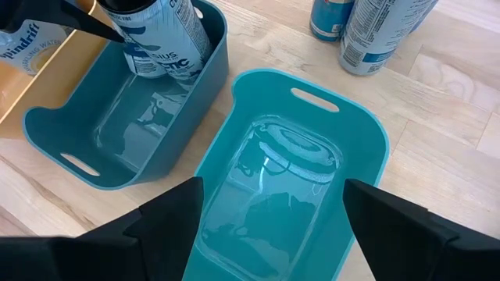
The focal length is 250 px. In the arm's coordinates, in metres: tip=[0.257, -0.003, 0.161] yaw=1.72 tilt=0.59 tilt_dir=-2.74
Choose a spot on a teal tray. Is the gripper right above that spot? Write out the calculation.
Teal tray: pixel (292, 145)
Where the gripper would land: (286, 192)
Offset right in the picture ≈ 0.008 m
Offset up in the picture ≈ 0.051 m
Picture right, in the arm's axes = (cos(yaw), sin(yaw)) = (cos(1.72), sin(1.72)) = (-0.149, 0.989)
Picture up, in the arm's axes = (-sin(yaw), cos(yaw)) = (-0.989, -0.149)
Move = offset right · picture right + offset up · picture up = 0.008 · (-0.149, 0.989) + 0.051 · (-0.989, -0.149) = (-0.052, 0.000) m
New position = tip + move = (0.257, -0.003) + (-0.052, 0.000) = (0.205, -0.003) m
Distance to move = √((-0.052)² + 0.000²) = 0.052 m
Lined up (within 0.02 m)? 0.052 ≥ 0.02, so no
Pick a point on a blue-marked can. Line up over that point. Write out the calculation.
Blue-marked can: pixel (330, 12)
Where the gripper would land: (286, 192)
Offset right in the picture ≈ 0.052 m
Offset up in the picture ≈ 0.183 m
Picture right, in the arm's axes = (cos(yaw), sin(yaw)) = (cos(1.72), sin(1.72)) = (-0.149, 0.989)
Picture up, in the arm's axes = (-sin(yaw), cos(yaw)) = (-0.989, -0.149)
Move = offset right · picture right + offset up · picture up = 0.052 · (-0.149, 0.989) + 0.183 · (-0.989, -0.149) = (-0.189, 0.024) m
New position = tip + move = (0.257, -0.003) + (-0.189, 0.024) = (0.068, 0.021) m
Distance to move = √((-0.189)² + 0.024²) = 0.191 m
Already lined up (within 0.02 m)? 0.191 ≥ 0.02, so no
